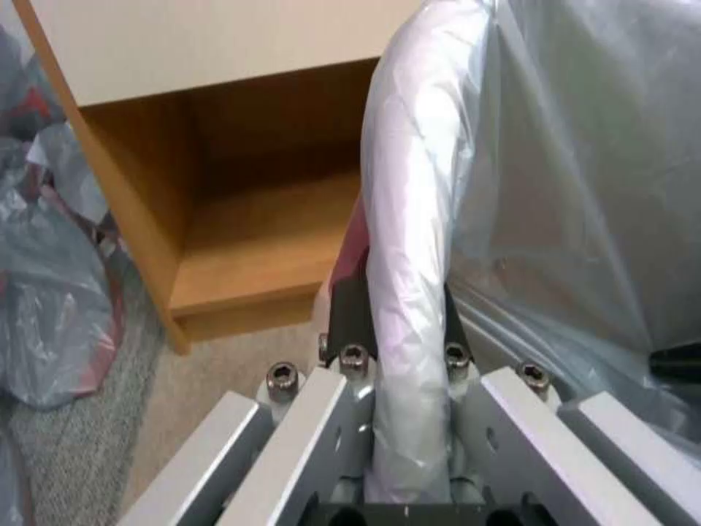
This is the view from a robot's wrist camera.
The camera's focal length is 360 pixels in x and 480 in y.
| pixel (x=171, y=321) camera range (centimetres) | 47.9 |
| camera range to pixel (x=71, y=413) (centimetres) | 47.0 |
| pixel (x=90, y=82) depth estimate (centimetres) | 31.2 |
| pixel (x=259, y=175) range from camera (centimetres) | 64.2 |
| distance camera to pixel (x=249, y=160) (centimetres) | 68.0 |
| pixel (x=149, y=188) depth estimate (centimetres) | 45.0 |
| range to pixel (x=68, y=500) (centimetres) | 40.8 |
